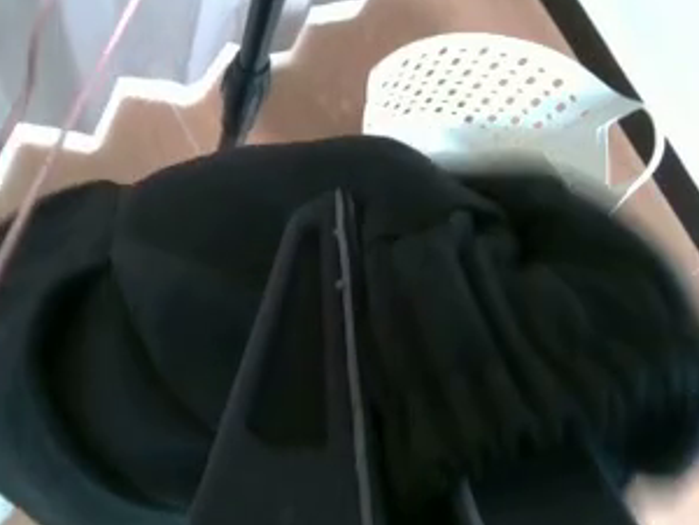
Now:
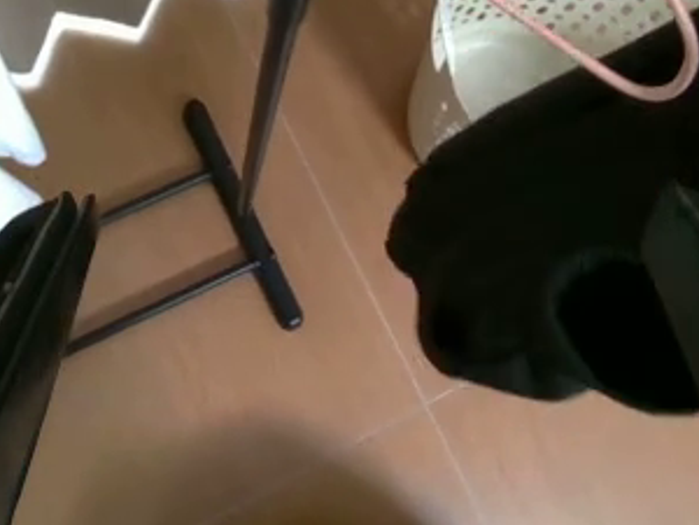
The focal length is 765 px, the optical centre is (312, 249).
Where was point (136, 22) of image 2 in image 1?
[91, 130]
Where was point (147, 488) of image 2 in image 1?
out of view
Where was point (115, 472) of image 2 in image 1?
out of view
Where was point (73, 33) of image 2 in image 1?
[23, 137]
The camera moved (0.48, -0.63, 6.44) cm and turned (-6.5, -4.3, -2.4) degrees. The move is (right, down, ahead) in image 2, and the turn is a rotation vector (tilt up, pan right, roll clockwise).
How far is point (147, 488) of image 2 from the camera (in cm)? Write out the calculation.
Match in image 1: out of view, so can't triangulate
Depth by eye: about 118.1 cm
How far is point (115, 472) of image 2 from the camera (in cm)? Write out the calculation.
Match in image 1: out of view, so can't triangulate
Depth by eye: about 117.8 cm
